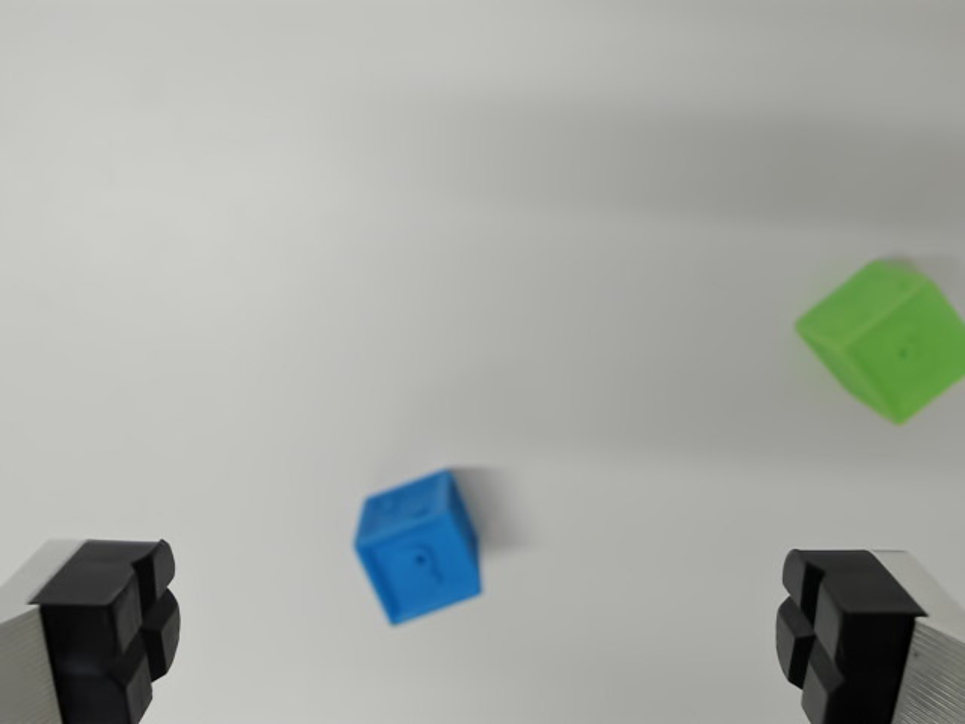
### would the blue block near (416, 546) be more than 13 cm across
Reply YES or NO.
NO

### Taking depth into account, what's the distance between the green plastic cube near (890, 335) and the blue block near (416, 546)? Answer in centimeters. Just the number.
25.9

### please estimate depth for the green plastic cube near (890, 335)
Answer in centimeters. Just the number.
37.2

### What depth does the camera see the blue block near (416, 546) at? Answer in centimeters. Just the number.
40.2

